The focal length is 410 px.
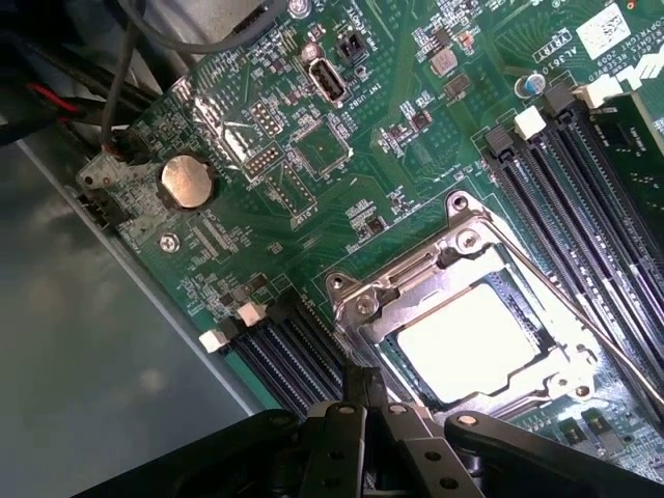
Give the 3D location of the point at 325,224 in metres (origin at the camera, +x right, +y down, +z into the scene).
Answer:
(-0.002, -0.011, 0.159)

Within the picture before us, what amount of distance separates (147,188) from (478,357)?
0.483 feet

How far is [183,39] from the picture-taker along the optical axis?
0.519ft

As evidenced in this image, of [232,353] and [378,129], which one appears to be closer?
[378,129]

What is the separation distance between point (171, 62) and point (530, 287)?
16.7 centimetres

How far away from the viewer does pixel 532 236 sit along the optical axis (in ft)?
0.493

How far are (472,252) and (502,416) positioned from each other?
0.073 m

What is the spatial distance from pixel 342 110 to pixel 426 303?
0.078 meters

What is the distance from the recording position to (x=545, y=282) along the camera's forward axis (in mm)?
136

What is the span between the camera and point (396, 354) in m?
0.167

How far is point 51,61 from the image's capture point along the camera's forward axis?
153mm

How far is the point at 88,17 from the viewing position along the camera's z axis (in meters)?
0.162

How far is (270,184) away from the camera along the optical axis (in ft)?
0.514

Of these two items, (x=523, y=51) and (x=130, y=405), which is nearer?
(x=523, y=51)

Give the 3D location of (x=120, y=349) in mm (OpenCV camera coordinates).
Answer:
(-90, 41, 173)

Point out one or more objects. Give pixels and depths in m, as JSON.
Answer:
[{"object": "coin battery", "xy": [187, 183], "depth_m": 0.155}, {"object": "thin retention lever", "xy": [587, 317], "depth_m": 0.155}, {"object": "motherboard", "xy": [341, 125], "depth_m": 0.148}, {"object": "cpu", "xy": [468, 341], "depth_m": 0.158}]

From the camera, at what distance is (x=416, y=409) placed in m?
0.114
